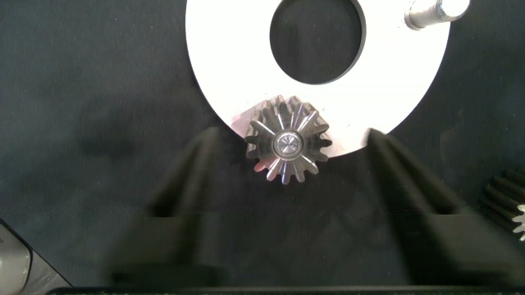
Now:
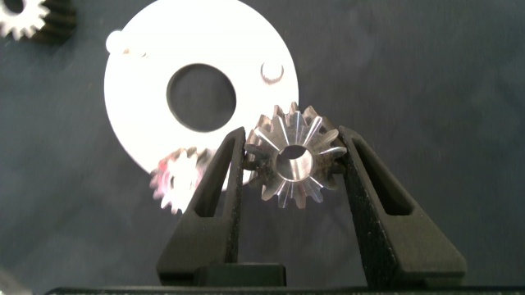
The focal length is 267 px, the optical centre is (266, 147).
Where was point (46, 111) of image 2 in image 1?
[91, 20]
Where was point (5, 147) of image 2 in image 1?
[26, 65]
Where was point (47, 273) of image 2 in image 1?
[65, 234]
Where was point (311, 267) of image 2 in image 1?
[388, 261]
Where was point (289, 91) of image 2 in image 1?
[434, 43]
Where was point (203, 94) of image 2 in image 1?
[317, 30]
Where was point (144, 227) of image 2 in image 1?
hidden
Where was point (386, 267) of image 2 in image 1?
on the gripper
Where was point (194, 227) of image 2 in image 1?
on the gripper
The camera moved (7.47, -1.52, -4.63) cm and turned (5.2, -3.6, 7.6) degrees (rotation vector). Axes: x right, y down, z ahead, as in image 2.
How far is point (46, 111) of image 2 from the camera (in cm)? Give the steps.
In image 1: (91, 20)
Lens distortion: small
With the camera's turn undone = (91, 20) rotated by (-5.2, 3.6, -7.6) degrees = (107, 74)
Shift in x = 107 − 46 = 61 px
Pixels from centre = 107 − 266 = -159 px
Depth = (focal length × move right − pixels from centre × move ahead) / shift = (267 × 7.47 − (-159) × (-4.63)) / 61 = (1994.49 − 736.17) / 61 = 1258.32 / 61 = 20.6 cm
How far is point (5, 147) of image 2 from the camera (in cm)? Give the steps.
In image 1: (26, 65)
Lens distortion: small
With the camera's turn undone = (26, 65) rotated by (-5.2, 3.6, -7.6) degrees = (52, 123)
Shift in x = 52 − 5 = 47 px
Pixels from centre = 52 − 266 = -214 px
Depth = (focal length × move right − pixels from centre × move ahead) / shift = (267 × 7.47 − (-214) × (-4.63)) / 47 = (1994.49 − 990.82) / 47 = 1003.67 / 47 = 21.4 cm
